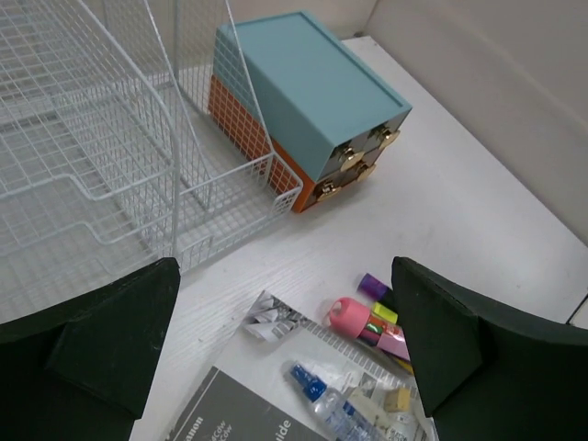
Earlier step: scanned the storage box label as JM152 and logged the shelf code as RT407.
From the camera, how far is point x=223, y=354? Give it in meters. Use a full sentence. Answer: The camera sees point x=223, y=354 at a depth of 0.377 meters.
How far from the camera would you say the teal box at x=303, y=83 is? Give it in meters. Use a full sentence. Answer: In this image, the depth of the teal box at x=303, y=83 is roughly 0.447 meters.
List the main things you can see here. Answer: Wire rack, small drawer boxes, booklet, spray bottle, pink item
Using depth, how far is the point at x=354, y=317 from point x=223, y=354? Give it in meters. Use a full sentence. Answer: Point x=223, y=354 lies at a distance from the point at x=354, y=317 of about 0.154 meters.
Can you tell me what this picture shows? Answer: A gripper is held over a white surface with a wire rack, teal and orange drawer boxes, a grey booklet and some small items.
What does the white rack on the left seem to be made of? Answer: It seems to be made of white-coated metal wire.
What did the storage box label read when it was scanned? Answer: JM152
